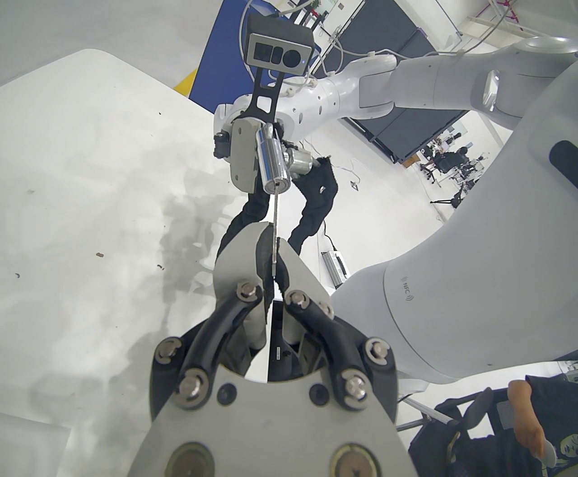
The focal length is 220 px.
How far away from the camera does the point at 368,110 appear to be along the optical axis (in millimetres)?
443

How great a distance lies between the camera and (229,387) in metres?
0.061

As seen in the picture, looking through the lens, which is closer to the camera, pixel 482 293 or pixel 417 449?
pixel 482 293

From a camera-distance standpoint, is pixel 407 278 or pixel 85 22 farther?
pixel 85 22

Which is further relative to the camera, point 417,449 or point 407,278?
point 417,449

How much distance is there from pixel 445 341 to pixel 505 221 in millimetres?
166

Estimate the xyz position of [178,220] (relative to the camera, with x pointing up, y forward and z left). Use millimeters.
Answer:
(40, 395, 180)

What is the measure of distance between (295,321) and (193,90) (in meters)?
1.296

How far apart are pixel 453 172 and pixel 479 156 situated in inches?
22.94

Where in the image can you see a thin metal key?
[275,216]

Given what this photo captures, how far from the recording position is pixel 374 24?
272.6 cm

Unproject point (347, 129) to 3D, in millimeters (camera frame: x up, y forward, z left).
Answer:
(2017, 3810, -1280)

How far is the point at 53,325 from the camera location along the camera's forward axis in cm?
23.1

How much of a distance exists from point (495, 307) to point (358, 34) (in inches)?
161.28

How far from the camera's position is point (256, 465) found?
4.6 centimetres

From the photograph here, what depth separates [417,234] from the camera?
306.5 centimetres

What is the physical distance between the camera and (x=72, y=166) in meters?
0.335

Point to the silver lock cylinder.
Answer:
(271, 163)

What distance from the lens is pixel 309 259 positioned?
151.0 centimetres
